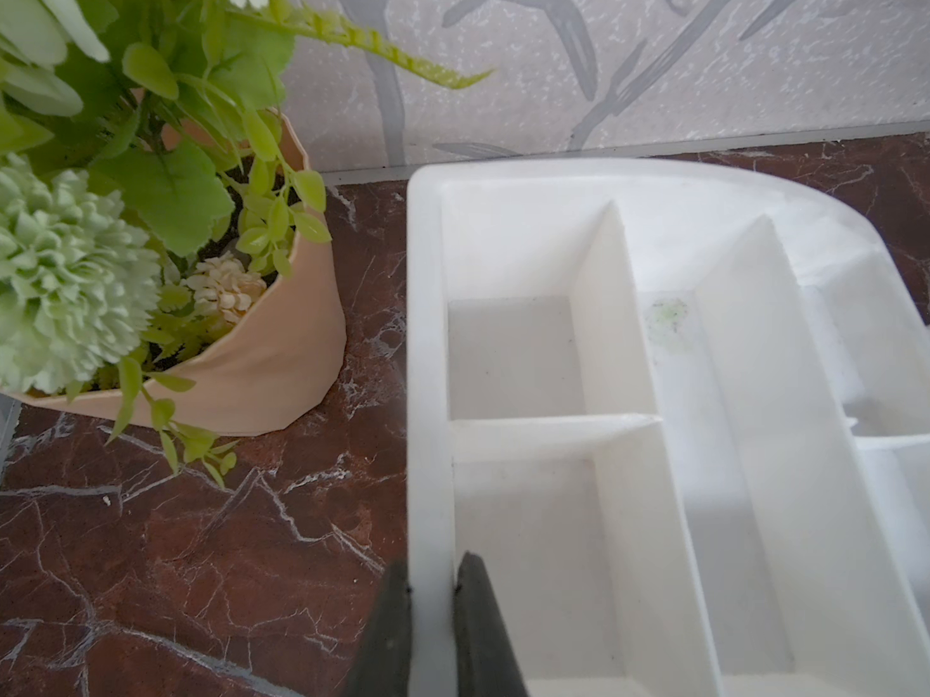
Which side of the potted plant located at (82, 237) would you tap to send it toward the middle of the picture, right or left? left
For the potted plant located at (82, 237) to stay on its side of the gripper but get farther away, must it move left or right in the camera's view? left
